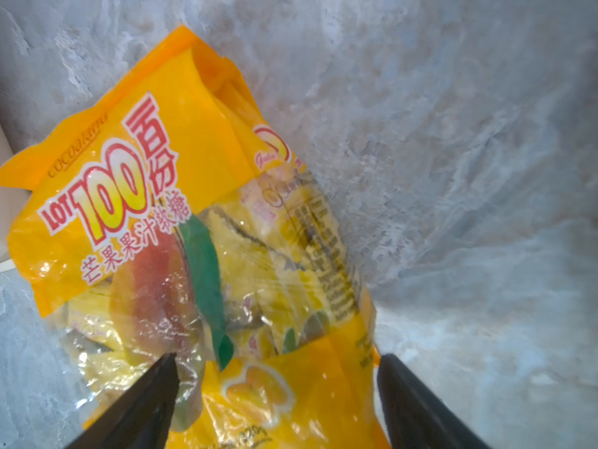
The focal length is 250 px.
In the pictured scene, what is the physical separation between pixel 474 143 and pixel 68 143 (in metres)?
0.16

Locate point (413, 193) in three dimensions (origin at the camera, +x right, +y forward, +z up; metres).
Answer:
(0.048, 0.110, 0.012)

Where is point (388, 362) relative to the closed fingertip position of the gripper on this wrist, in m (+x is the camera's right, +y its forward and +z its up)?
(0.039, 0.001, 0.003)

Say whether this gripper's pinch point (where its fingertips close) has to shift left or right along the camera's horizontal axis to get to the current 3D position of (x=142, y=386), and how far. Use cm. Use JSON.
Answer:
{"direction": "left", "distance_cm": 3.8}

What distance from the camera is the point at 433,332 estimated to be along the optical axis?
0.398 feet

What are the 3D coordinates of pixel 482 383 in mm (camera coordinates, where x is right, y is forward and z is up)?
(84, 122, -68)

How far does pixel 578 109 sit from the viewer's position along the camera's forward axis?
9.4cm

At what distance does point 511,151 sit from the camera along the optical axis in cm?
10.0

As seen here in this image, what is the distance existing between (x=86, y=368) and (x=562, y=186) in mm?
206

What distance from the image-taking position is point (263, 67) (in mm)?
110

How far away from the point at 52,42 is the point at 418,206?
204 millimetres

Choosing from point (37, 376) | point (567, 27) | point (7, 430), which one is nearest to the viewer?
point (567, 27)

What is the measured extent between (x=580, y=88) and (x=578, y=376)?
4.17 inches

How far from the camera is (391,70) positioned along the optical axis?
0.10m

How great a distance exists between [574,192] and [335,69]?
99mm

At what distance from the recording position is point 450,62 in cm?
9.7

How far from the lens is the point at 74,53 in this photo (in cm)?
12.7

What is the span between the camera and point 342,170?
4.47 inches

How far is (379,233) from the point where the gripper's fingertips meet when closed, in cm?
6.7

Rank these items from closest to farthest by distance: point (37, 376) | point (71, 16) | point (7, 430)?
point (71, 16) → point (37, 376) → point (7, 430)

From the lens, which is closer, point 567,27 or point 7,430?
point 567,27

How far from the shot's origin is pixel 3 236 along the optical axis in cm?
13.1

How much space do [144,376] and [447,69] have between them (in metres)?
0.14

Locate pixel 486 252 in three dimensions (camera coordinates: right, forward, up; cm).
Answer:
(7.7, 10.9, -1.1)

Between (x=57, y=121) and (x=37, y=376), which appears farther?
(x=37, y=376)

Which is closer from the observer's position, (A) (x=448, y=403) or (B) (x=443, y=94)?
(B) (x=443, y=94)

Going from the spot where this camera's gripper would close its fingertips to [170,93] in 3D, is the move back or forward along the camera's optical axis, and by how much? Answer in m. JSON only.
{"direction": "back", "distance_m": 0.019}
